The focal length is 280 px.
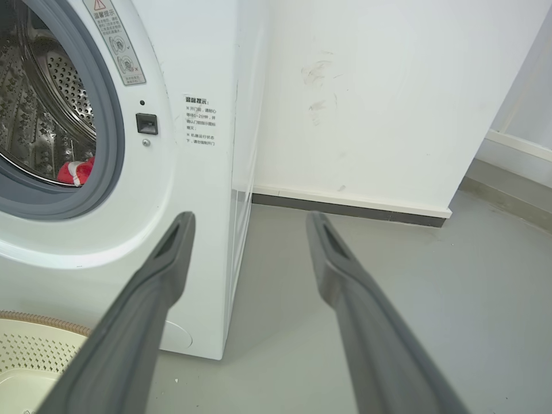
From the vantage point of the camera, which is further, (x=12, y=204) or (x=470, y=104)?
(x=470, y=104)

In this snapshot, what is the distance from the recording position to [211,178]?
0.315m

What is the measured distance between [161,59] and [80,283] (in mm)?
387

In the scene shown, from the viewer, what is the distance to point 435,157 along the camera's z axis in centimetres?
90.2

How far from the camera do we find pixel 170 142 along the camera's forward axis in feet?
0.997

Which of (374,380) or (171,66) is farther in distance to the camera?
(171,66)

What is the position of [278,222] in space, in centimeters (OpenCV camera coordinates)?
(0.5, 5.2, 96.6)

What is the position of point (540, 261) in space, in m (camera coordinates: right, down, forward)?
(0.832, 0.172, 0.953)

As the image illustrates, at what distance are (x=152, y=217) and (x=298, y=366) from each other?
0.435 metres

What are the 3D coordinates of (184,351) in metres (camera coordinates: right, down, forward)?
(-0.177, 0.281, 0.540)

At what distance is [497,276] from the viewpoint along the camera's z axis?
875 mm

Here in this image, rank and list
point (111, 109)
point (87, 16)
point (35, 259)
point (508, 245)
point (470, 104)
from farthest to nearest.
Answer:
point (508, 245) → point (470, 104) → point (35, 259) → point (111, 109) → point (87, 16)

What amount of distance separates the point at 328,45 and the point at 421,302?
2.302ft

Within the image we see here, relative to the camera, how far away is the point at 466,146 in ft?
2.878

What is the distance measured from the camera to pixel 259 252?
32.95 inches

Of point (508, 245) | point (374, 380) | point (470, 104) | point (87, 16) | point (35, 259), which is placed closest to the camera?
point (374, 380)

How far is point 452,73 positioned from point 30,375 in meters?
1.162

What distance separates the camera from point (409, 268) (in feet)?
2.829

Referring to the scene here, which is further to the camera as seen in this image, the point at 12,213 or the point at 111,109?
the point at 12,213

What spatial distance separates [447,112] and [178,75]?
81.4 centimetres

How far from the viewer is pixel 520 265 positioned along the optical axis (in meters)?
0.923

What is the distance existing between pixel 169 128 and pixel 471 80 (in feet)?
2.706

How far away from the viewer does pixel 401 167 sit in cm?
92.6
